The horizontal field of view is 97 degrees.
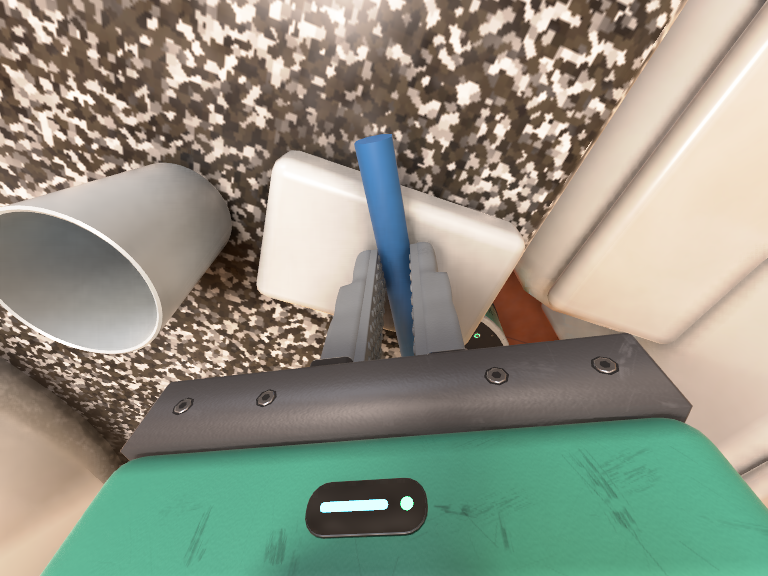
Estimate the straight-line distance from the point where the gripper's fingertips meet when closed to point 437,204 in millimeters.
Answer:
36

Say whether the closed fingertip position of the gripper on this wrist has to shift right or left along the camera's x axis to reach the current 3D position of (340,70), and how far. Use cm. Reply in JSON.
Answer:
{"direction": "left", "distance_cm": 2.6}

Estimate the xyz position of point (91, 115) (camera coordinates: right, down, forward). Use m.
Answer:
(-0.145, -0.085, 0.168)

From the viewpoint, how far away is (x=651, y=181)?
1.872 feet

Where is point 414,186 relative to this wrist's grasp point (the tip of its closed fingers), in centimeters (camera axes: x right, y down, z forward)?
(1.0, -4.3, 1.7)

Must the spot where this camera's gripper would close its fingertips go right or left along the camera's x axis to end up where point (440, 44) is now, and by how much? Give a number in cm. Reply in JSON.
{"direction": "right", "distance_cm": 1.8}

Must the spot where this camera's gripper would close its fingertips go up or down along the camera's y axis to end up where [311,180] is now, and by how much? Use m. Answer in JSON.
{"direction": "up", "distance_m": 0.037}

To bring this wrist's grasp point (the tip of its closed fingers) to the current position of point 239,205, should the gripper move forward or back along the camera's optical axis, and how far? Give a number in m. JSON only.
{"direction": "forward", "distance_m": 0.027}

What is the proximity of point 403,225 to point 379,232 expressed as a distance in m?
0.011

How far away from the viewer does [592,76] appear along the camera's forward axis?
0.152 meters

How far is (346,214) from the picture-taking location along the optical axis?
0.160 meters

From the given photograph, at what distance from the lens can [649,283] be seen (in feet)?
2.195

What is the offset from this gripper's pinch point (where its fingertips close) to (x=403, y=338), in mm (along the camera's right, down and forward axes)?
(4, 38, 17)

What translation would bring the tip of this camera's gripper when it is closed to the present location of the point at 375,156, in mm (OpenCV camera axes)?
(-10, -39, -34)

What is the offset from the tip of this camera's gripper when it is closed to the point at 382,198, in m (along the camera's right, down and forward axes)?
(-0.007, -0.025, -0.025)

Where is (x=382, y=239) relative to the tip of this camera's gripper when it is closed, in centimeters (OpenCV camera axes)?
(-0.7, -1.0, -1.4)

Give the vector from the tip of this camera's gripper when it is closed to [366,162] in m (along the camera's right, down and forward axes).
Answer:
(-0.013, -0.037, -0.032)

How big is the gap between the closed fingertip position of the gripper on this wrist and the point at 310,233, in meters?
0.045

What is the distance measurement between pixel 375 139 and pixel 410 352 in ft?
0.358
